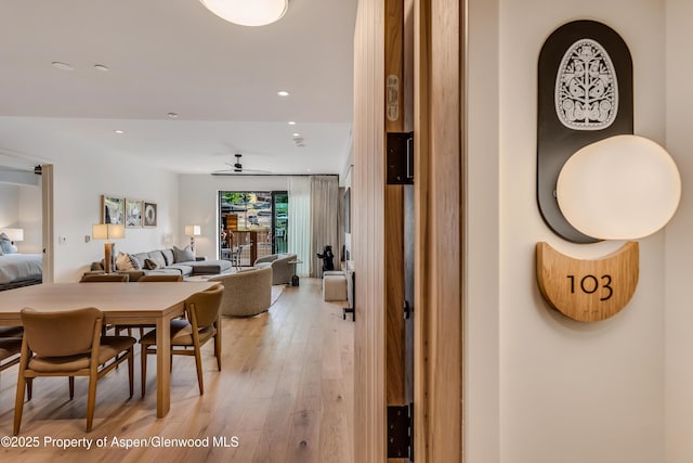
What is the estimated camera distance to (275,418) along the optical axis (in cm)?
226

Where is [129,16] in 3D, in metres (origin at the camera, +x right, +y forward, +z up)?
(-1.25, 1.90, 1.24)

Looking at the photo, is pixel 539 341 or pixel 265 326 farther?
pixel 265 326

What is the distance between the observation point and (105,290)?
9.59ft

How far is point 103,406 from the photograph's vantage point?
7.89 ft

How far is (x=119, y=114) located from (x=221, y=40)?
7.02ft

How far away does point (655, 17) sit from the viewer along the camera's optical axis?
67cm

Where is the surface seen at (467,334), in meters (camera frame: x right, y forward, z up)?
(0.21, 0.56, -0.18)

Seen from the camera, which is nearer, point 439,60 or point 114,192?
point 439,60

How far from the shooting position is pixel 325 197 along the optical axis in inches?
342

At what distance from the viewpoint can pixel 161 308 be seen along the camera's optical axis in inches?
88.6

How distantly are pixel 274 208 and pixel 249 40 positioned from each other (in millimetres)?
7118

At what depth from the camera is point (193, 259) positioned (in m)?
8.09

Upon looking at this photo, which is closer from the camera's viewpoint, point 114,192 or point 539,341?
point 539,341

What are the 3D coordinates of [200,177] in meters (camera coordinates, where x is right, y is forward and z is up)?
(-3.96, 8.93, 1.47)

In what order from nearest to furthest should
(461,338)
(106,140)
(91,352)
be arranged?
(461,338) → (91,352) → (106,140)

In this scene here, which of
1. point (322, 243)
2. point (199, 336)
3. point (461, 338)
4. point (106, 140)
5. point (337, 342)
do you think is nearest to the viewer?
point (461, 338)

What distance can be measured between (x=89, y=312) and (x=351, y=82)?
8.21 ft

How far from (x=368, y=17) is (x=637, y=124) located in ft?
2.52

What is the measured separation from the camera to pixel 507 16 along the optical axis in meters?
0.62

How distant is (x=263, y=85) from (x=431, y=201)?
2642 mm

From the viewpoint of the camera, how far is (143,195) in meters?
7.34

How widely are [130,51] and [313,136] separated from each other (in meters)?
3.12
